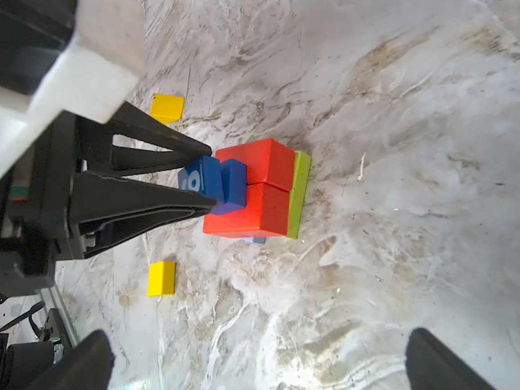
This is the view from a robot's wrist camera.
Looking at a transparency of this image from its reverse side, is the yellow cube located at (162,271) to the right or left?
right
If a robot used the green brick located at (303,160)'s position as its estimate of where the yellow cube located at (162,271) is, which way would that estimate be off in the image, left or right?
right
